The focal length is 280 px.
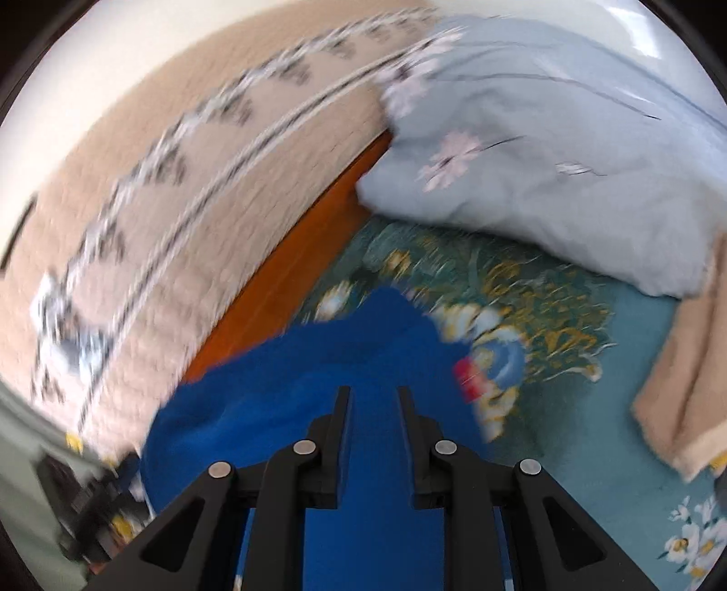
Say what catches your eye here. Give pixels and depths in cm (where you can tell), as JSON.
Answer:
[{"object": "red label", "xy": [468, 377]}, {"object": "folded beige cloth", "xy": [682, 400]}, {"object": "light-blue daisy-print pillow", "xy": [545, 159], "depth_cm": 32.2}]

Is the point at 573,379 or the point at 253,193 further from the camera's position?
the point at 253,193

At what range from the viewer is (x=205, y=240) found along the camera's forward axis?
0.405 metres

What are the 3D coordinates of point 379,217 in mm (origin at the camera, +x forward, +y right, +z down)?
(606, 24, -235)

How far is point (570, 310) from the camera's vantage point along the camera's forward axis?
295 mm

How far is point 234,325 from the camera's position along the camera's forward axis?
50.5 cm

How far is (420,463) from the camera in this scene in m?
0.071

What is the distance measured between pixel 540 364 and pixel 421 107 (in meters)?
0.539

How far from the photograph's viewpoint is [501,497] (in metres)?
0.061

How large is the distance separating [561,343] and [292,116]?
592 millimetres

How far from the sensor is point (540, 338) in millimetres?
304

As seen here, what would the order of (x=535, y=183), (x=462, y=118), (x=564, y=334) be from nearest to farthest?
(x=564, y=334) < (x=535, y=183) < (x=462, y=118)

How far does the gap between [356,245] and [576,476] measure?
0.567 metres

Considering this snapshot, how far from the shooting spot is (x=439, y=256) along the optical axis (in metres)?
0.460

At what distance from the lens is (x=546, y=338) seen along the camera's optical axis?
11.73 inches

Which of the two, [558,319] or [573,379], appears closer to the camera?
[573,379]

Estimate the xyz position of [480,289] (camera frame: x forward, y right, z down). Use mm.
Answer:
(388, 164, -45)

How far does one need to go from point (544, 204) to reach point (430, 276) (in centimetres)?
21.9
